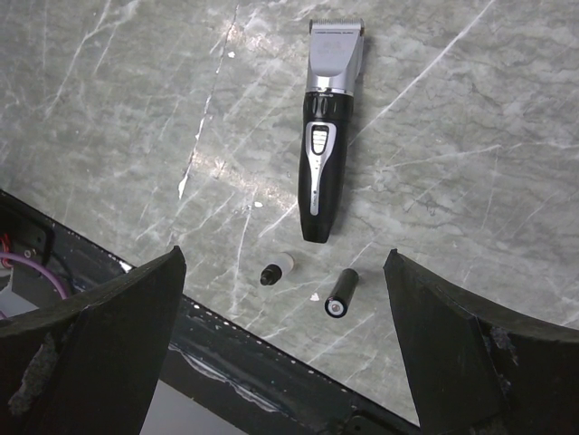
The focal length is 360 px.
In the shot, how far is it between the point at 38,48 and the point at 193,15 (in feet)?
0.663

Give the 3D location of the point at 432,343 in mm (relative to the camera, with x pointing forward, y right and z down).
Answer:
(98, 38, 35)

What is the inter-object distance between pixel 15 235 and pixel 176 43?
1.064ft

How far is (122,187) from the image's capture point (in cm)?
39.7

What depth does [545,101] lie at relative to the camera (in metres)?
0.265

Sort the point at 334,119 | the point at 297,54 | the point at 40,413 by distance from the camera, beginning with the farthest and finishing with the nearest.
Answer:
the point at 297,54 → the point at 334,119 → the point at 40,413

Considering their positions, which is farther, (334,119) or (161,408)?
(161,408)

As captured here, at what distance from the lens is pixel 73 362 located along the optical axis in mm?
77

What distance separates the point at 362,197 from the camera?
1.048ft

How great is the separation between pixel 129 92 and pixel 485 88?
1.111 ft

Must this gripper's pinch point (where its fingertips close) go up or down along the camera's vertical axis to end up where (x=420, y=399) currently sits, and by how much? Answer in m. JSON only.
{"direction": "down", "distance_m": 0.038}

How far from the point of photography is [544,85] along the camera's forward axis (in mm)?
264

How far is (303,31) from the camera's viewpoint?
0.308 m

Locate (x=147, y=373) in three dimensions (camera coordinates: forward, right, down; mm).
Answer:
(114, -48, 51)

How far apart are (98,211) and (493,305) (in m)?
0.432

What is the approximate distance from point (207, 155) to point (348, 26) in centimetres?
17.7

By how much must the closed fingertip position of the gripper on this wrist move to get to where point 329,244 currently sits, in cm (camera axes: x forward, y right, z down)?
(18.7, 3.7, 0.8)

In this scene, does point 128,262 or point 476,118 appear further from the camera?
point 128,262

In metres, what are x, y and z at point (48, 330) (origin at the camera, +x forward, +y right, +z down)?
(0.070, -0.049, 0.023)

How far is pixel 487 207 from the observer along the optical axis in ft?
0.953

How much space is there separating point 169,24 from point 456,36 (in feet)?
0.862

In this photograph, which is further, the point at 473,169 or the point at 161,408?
the point at 161,408

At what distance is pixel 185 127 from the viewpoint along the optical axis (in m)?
0.360

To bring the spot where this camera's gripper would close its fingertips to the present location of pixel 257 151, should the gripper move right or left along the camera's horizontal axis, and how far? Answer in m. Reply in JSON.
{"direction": "left", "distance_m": 0.032}

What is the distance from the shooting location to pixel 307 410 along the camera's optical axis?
14.75 inches

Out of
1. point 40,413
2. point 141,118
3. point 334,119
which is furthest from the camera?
point 141,118

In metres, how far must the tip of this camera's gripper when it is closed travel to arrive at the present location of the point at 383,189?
0.187
